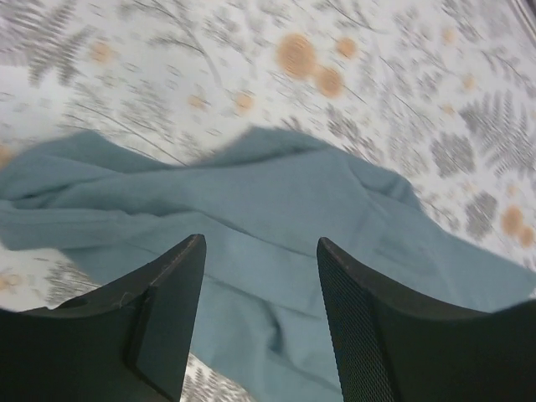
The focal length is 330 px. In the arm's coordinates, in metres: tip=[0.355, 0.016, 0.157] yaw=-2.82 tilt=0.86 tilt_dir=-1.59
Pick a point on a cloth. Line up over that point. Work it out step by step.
Cloth: pixel (80, 196)
Where the gripper would land: (205, 215)
Gap right in the image ≈ -0.089 m
Gap up in the image ≈ 0.016 m
Image right, in the arm's axes = (cos(yaw), sin(yaw)) = (cos(-2.82), sin(-2.82)) = (-0.949, -0.316)
Image up, in the arm's axes = (-sin(yaw), cos(yaw)) = (0.316, -0.949)
Move = gap right × image right + gap up × image up = -0.089 × (-0.949, -0.316) + 0.016 × (0.316, -0.949) = (0.090, 0.013) m
New position = tip + move = (0.355, 0.016) + (0.090, 0.013) = (0.445, 0.029) m
Length of the move = √(0.090² + 0.013²) = 0.091 m
Already lined up (within 0.02 m)? 0.091 ≥ 0.02, so no
